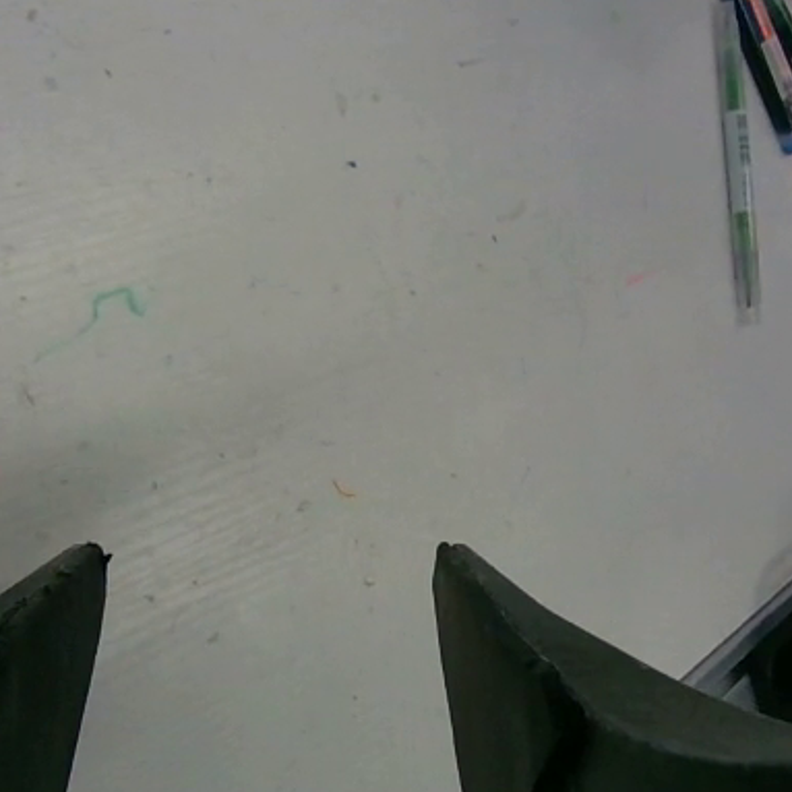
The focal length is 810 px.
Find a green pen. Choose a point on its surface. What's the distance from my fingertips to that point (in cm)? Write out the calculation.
Where the fingertips would meet: at (280, 563), depth: about 14.8 cm
Green pen: at (728, 25), depth: about 38.4 cm
Ahead = object depth - fingertip depth = 38.4 - 14.8 = 23.6 cm
Right of the fingertips: about 20.3 cm
Down from the fingertips: about -21.9 cm
Distance = sqrt(ahead^2 + right^2 + down^2) = sqrt(23.6^2 + 20.3^2 + (-21.9)^2) = 38.1 cm
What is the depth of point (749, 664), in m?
0.379
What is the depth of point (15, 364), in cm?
21.6
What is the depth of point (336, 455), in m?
0.266
